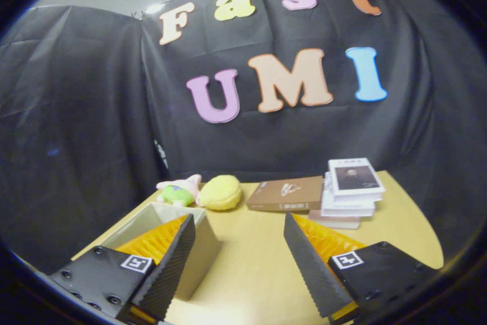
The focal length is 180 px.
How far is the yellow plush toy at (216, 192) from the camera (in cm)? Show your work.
Real size ≈ 16.0 cm
Edges: (199, 192), (241, 192)
Size in pixels = 241 - 199 = 42 px
Distance = focal length × real size / size in pixels = 180 × 16.0 / 42 = 68.6 cm
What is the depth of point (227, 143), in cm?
104.6
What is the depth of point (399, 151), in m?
0.69
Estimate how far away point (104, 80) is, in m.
0.72
